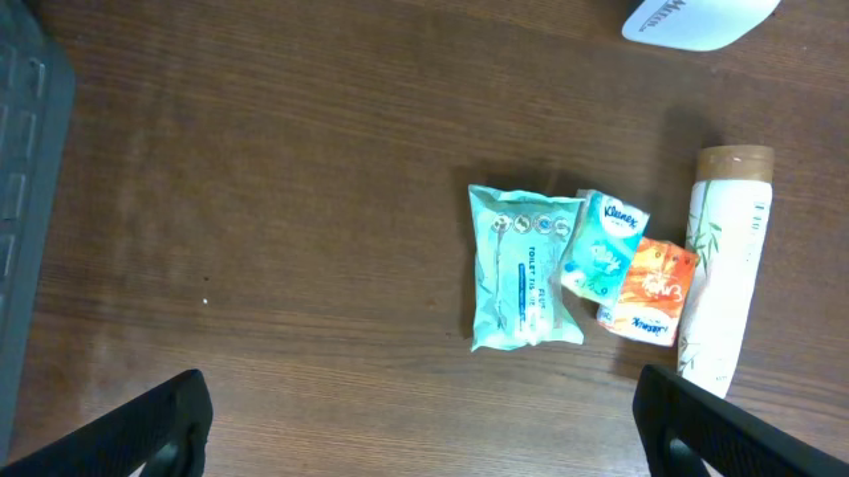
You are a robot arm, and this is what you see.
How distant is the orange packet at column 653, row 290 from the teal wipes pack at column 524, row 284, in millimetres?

approx 102 mm

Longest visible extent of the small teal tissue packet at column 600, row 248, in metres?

Best guess, 0.075 m.

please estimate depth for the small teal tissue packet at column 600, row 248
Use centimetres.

That's 31.2 cm.

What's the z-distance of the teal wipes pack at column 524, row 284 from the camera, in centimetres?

That's 31.0 cm.

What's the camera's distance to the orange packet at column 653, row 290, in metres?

0.324 m from the camera.

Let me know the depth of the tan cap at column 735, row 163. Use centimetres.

The camera is 30.8 cm from the tan cap at column 735, row 163.

